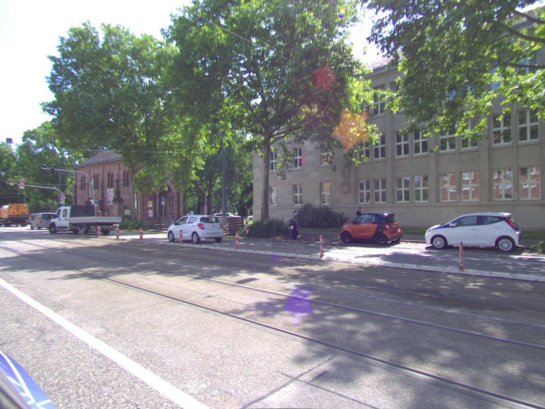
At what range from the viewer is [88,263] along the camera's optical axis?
35.9 ft

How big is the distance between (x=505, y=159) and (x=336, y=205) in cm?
1281

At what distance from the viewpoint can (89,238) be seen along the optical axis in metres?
24.1

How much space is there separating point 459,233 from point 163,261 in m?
11.2

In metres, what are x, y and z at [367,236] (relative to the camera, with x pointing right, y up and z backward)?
(4.58, -1.47, -16.13)

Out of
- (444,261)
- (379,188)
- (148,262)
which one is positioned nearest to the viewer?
(444,261)

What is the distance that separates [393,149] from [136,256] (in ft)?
67.8

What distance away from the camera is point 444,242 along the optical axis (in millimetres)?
13635

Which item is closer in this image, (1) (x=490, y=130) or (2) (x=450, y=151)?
(1) (x=490, y=130)

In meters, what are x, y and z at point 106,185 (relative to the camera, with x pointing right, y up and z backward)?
(-26.93, 3.02, -56.38)

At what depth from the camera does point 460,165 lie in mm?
22886

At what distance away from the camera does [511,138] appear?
20.9 m

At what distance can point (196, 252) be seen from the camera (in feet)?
45.1

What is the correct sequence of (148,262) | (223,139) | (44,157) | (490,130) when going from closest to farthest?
1. (148,262)
2. (490,130)
3. (223,139)
4. (44,157)

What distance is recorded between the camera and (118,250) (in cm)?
1549

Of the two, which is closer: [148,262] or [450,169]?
[148,262]

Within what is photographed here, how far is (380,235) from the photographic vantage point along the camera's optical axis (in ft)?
51.4

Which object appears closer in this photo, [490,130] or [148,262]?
[148,262]

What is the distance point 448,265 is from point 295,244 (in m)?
9.47

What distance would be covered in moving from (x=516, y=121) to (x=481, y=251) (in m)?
12.8

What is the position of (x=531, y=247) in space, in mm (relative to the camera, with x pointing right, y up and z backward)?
(9881, -1592, -12571)

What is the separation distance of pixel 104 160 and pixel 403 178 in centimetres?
5243

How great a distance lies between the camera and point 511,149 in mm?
20873
